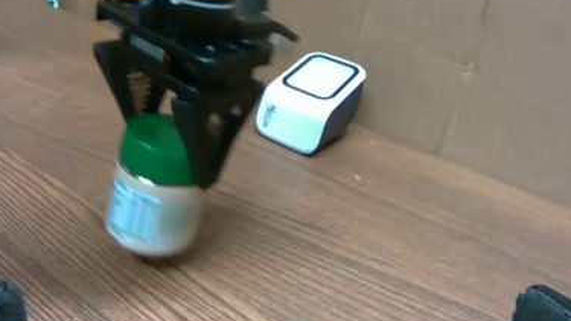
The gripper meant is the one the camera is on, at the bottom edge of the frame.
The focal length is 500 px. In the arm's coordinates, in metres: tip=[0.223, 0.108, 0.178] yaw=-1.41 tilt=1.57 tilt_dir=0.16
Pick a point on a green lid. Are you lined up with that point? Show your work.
Green lid: at (154, 158)
Going straight down, the gripper lands: below the image
Gap right in the image ~ -0.067 m
Gap up in the image ~ 0.208 m
Image right, in the arm's axes = (cos(yaw), sin(yaw)) = (cos(-1.41), sin(-1.41)) = (0.160, -0.987)
Image up, in the arm's axes = (-sin(yaw), cos(yaw)) = (0.987, 0.160)
Move = gap right * image right + gap up * image up = -0.067 * (0.160, -0.987) + 0.208 * (0.987, 0.160) = (0.195, 0.099) m
Target = tip + move = (0.223, 0.108) + (0.195, 0.099) = (0.418, 0.207) m
Length of the move = sqrt(0.195**2 + 0.099**2) = 0.219 m
Lined up (within 0.02 m)? 0.219 >= 0.02, so no
